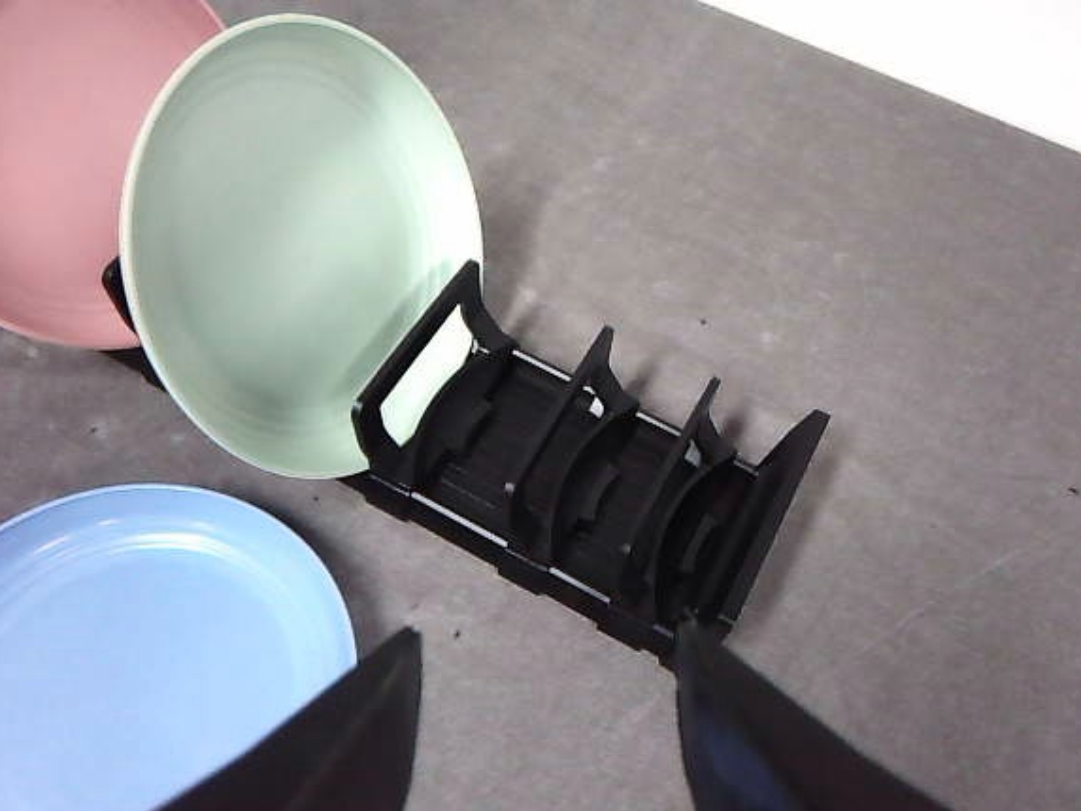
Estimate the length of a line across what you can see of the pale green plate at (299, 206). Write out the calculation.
Real size ≈ 18.6 cm
Edge pixels: (189, 411), (389, 52)
Apparent size = √((389 - 189)² + (411 - 52)²) = 411 px
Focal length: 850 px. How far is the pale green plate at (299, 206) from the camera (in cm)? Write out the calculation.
Distance from the camera = focal length × real size / apparent size = 850 × 18.6 / 411 = 38.5 cm
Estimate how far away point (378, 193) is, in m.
0.429
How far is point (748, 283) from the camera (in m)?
0.531
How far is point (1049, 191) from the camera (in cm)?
59.6
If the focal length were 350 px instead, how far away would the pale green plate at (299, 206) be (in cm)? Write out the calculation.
Distance from the camera = focal length × real size / apparent size = 350 × 18.6 / 411 = 15.8 cm
